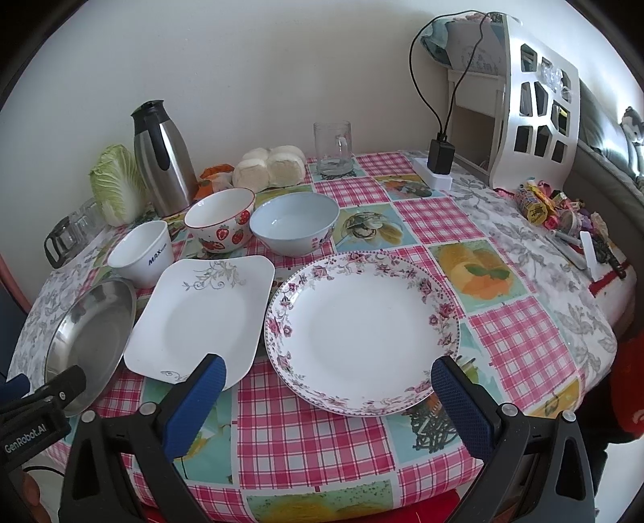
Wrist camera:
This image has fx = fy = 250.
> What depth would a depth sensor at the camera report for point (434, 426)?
16.5 cm
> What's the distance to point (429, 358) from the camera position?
20.2 cm
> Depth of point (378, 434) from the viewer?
16.7 cm
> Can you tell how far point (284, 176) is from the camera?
45.7 cm
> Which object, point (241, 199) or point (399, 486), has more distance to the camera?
point (241, 199)
